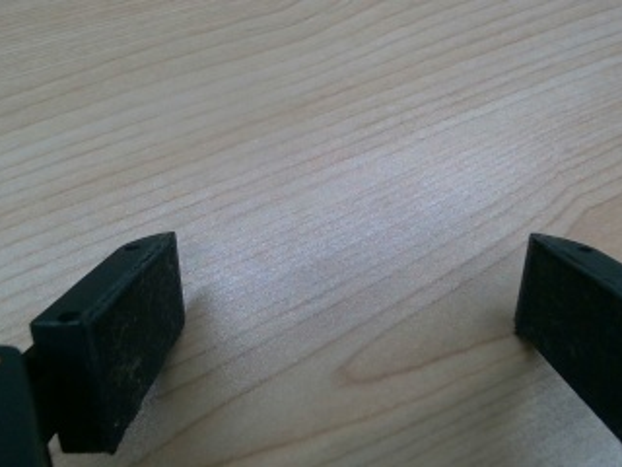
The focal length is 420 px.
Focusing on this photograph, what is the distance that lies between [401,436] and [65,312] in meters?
0.07

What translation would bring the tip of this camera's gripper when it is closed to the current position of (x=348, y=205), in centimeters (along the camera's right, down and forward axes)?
(0.2, -1.5, 0.5)

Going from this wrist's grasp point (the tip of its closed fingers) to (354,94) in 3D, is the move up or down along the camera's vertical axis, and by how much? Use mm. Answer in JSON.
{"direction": "up", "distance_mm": 53}

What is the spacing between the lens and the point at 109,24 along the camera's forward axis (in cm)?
15.4

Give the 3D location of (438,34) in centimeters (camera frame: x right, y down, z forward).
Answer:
(4.6, -7.2, 15.2)

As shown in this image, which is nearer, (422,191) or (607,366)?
(607,366)

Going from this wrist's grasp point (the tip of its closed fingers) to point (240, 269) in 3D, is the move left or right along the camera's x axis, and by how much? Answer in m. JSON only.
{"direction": "left", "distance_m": 0.027}

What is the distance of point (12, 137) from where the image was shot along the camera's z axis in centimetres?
13.0

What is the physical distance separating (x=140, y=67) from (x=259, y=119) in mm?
48

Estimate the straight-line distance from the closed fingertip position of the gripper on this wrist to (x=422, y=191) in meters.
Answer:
0.03

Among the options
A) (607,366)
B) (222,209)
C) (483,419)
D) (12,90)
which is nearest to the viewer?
(607,366)

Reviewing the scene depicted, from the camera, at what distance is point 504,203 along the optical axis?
0.390ft

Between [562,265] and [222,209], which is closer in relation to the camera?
[562,265]

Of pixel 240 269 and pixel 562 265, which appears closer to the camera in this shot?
pixel 562 265

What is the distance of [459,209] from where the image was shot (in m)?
0.12

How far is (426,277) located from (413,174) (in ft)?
0.10

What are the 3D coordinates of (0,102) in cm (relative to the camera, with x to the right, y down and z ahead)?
(-10.2, -4.3, 13.6)

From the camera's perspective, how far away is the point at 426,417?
9.4 centimetres

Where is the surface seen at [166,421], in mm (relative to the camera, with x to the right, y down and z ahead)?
(-32, 42, 93)

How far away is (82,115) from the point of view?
0.13 metres

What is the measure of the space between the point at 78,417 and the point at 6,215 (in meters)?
0.08

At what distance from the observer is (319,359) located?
3.92 inches

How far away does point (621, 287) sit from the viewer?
65mm

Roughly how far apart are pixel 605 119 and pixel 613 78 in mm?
20

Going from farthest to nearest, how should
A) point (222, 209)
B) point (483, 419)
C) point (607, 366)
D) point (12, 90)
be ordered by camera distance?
point (12, 90), point (222, 209), point (483, 419), point (607, 366)

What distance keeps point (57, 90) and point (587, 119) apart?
17.2cm

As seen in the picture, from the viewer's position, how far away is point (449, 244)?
11.3cm
